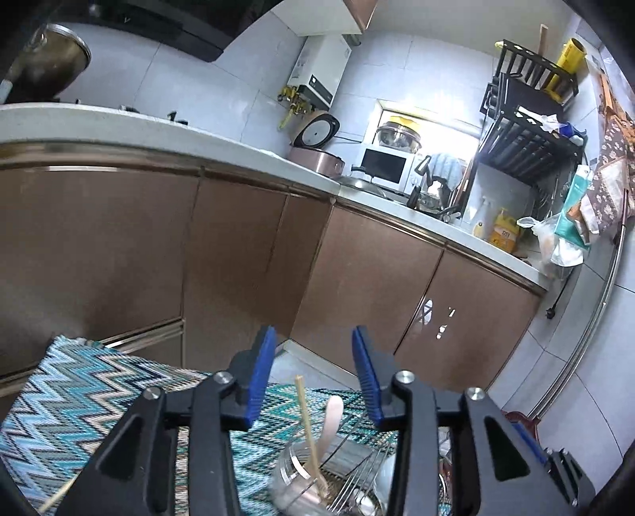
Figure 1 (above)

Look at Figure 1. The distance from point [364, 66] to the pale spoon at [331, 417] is 186.0 cm.
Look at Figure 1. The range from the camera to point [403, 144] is 123.0 cm.
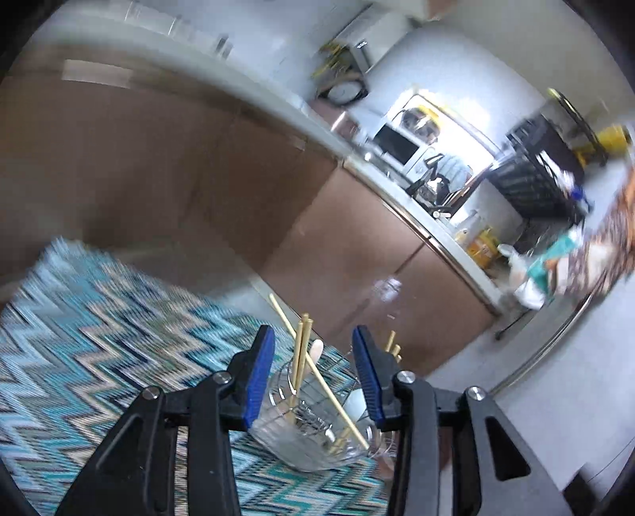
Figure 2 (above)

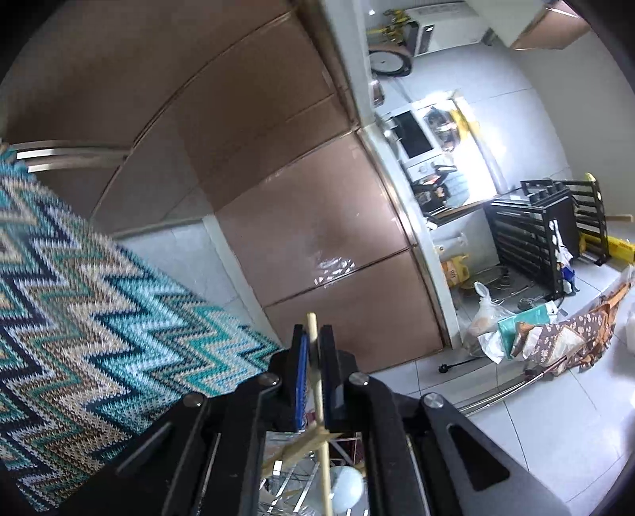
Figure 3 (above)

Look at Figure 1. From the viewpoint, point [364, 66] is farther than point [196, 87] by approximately 52.8 cm.
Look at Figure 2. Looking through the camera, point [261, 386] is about 8.6 cm away.
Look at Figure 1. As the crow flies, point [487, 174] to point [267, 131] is 124.2 cm.
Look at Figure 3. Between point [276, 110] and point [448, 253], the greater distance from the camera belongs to point [448, 253].
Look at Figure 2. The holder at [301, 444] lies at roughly 20.9 cm from the camera.
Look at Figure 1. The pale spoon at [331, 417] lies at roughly 16.5 cm from the camera.
